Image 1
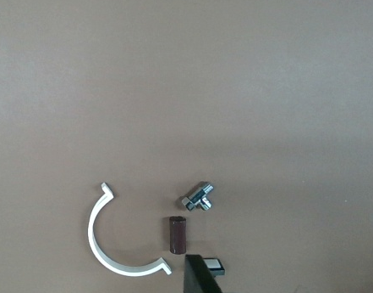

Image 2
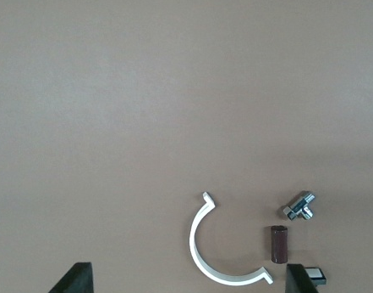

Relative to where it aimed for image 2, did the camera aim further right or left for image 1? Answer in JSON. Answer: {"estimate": "right"}
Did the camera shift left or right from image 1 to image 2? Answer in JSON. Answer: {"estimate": "left"}
